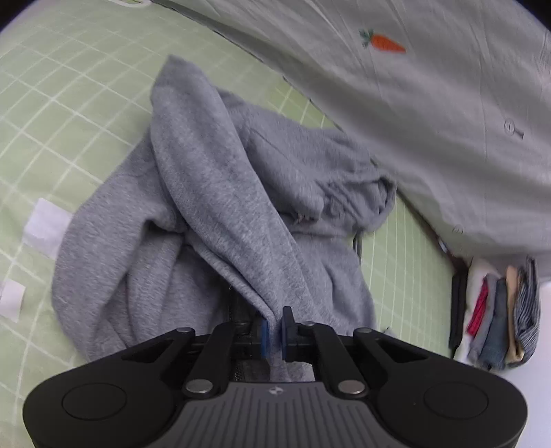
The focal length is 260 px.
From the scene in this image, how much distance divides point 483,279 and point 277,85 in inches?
28.95

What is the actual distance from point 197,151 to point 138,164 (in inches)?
2.17

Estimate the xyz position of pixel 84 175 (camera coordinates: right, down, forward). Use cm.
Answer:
(-15.8, -6.3, 16.5)

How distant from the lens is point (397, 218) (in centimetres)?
47.6

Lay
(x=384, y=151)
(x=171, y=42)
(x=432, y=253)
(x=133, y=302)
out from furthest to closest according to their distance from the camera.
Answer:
(x=432, y=253), (x=384, y=151), (x=171, y=42), (x=133, y=302)

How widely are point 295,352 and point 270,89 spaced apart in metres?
0.37

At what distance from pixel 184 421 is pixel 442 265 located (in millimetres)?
766

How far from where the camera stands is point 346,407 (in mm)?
52

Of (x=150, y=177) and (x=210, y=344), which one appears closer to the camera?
(x=210, y=344)

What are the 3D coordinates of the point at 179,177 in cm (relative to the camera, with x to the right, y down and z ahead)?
(-5.9, -4.6, 15.0)

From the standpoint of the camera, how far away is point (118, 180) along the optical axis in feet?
0.50

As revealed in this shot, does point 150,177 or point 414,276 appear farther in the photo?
point 414,276

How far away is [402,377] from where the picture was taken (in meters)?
0.06

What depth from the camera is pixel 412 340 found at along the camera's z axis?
41.5 cm

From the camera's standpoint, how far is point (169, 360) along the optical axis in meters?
0.07

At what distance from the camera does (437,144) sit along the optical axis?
0.39m

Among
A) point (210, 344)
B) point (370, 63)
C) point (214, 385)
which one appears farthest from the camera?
point (370, 63)

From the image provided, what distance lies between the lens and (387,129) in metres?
0.41

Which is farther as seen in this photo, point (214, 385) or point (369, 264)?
point (369, 264)

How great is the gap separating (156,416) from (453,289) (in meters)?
0.83

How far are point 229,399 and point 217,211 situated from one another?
10.8 centimetres

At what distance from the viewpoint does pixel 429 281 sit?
526 mm

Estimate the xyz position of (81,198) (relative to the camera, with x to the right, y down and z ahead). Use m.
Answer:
(-0.156, -0.043, 0.161)
